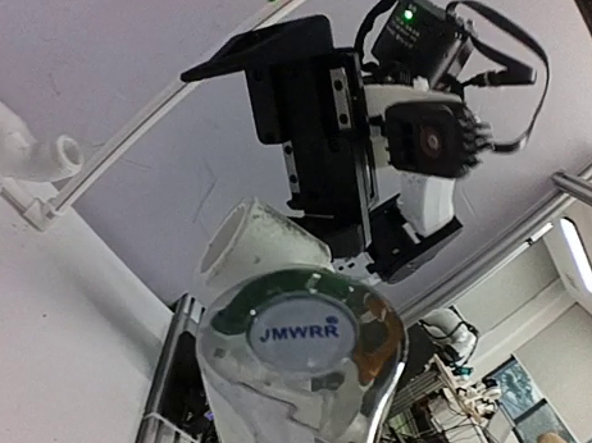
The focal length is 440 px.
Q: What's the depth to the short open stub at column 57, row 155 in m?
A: 0.18 meters
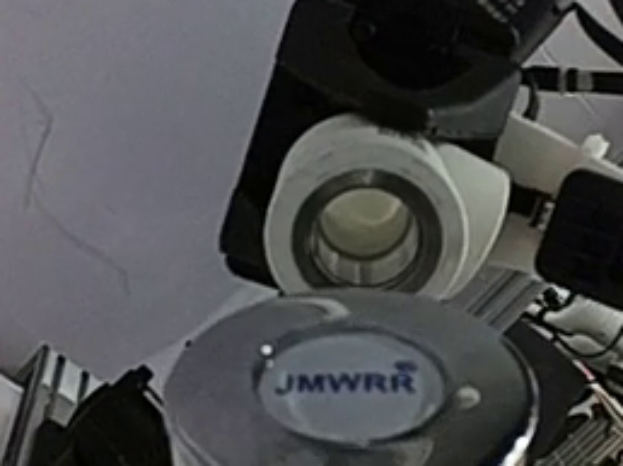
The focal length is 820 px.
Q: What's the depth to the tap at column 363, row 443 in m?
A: 0.07 meters
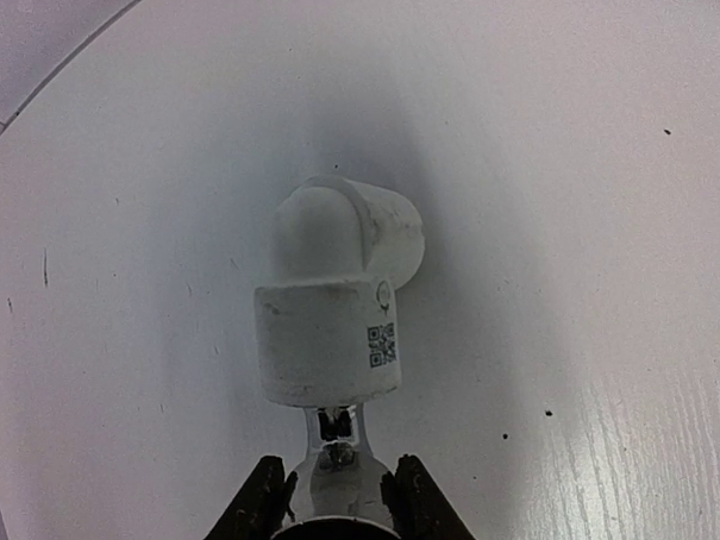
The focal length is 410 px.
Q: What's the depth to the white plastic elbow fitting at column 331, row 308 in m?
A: 0.08 meters
